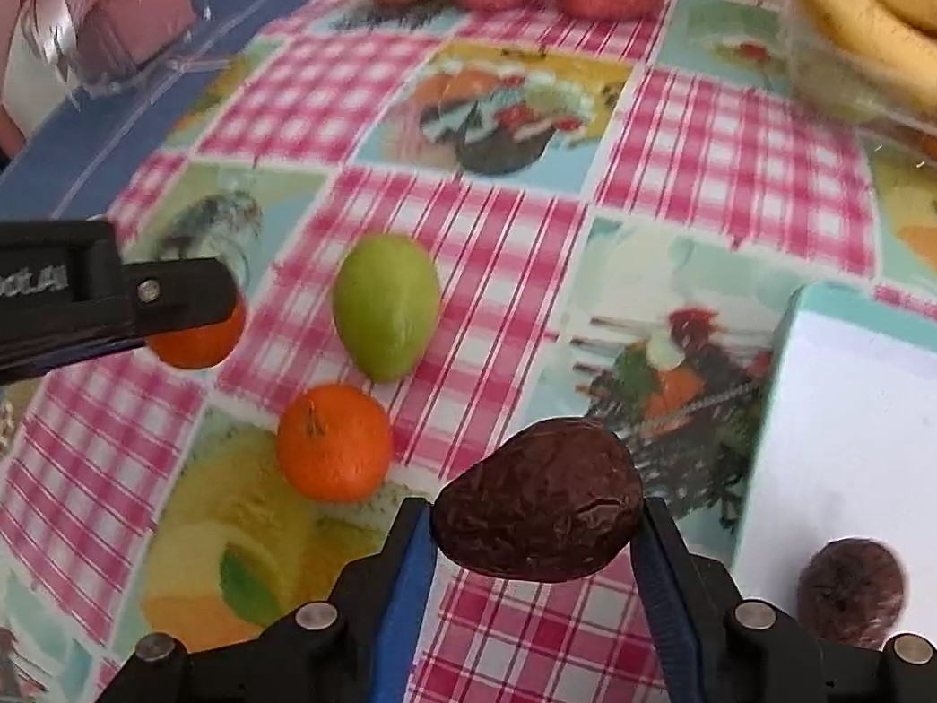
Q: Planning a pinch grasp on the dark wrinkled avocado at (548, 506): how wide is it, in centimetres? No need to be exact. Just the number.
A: 4
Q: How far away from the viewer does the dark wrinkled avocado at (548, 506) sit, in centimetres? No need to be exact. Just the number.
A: 10
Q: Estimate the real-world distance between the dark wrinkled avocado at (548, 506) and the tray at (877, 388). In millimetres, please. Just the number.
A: 145
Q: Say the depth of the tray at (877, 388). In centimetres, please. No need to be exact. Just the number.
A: 17
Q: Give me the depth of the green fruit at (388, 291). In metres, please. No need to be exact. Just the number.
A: 0.18
